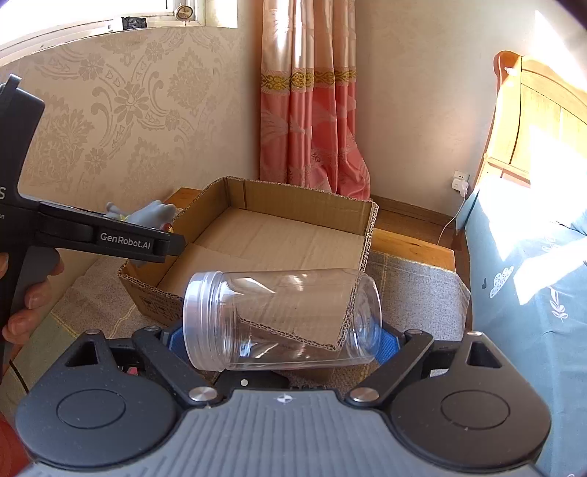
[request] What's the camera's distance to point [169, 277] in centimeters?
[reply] 34.8 centimeters.
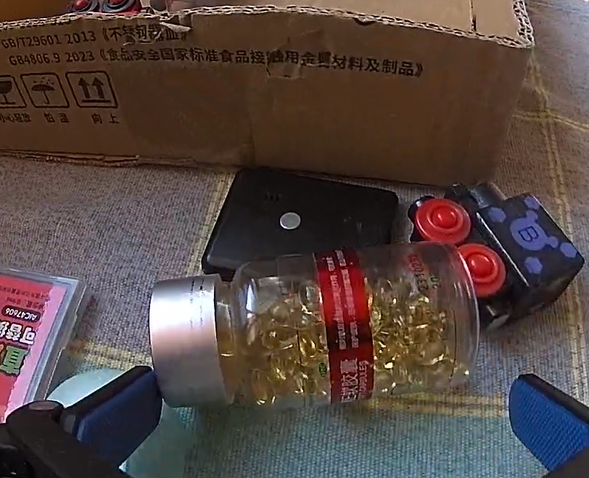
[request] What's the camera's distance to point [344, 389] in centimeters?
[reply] 14.3 centimeters.
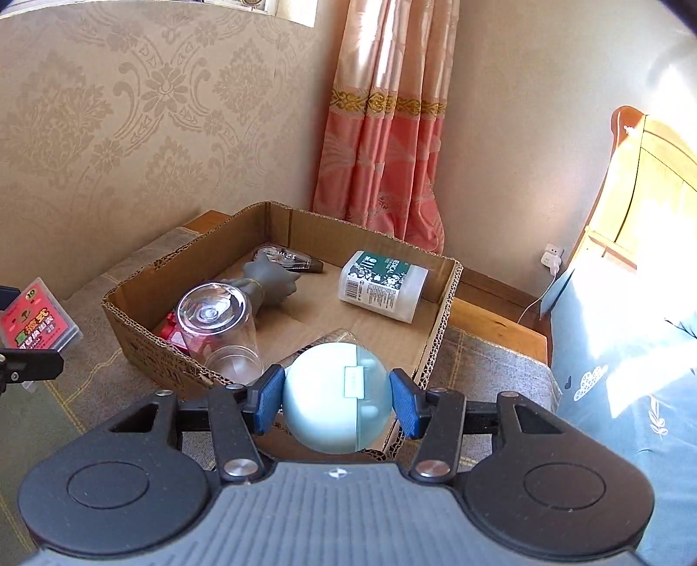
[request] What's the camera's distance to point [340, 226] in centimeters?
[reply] 37.1 centimeters.
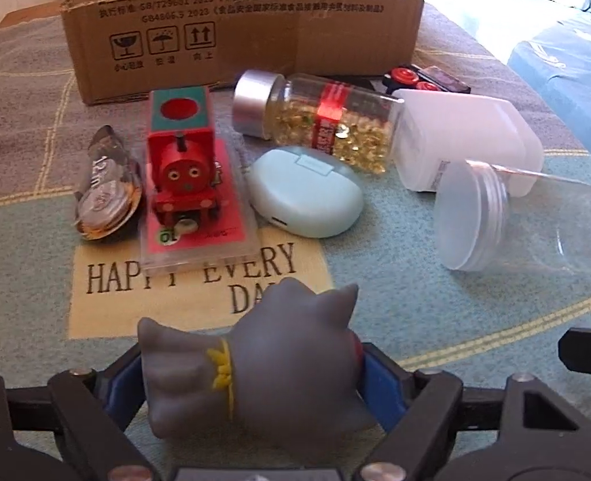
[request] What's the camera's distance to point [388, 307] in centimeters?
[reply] 19.0 centimeters.
